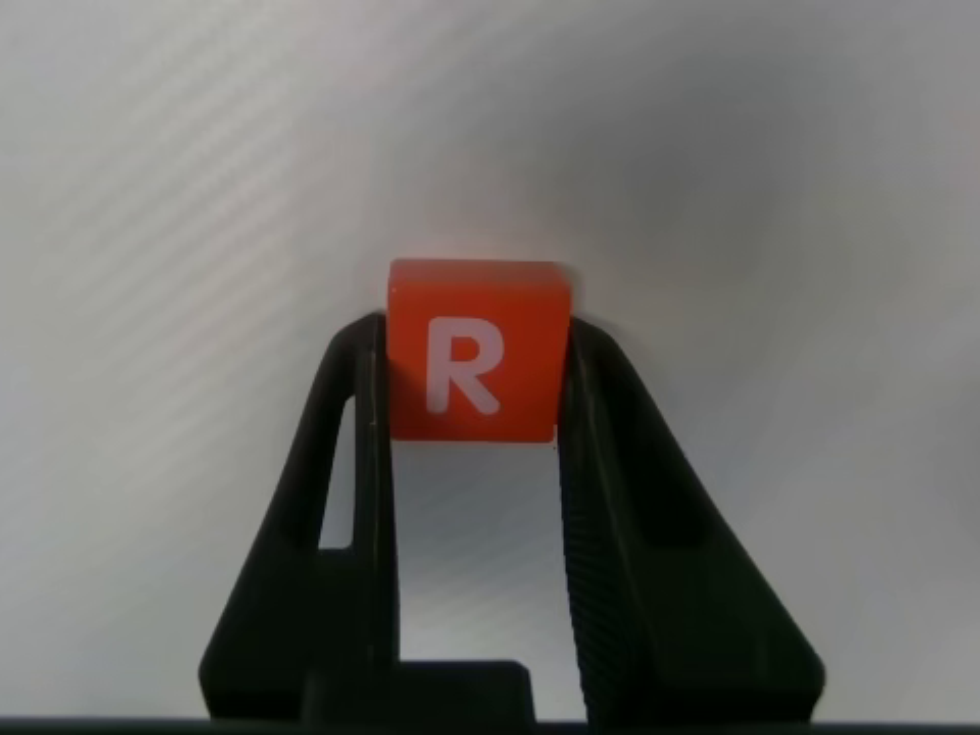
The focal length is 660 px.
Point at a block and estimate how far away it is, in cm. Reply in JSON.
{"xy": [478, 313], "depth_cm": 10.7}
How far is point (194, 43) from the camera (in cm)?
10.3
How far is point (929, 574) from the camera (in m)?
0.14
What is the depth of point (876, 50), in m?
0.10
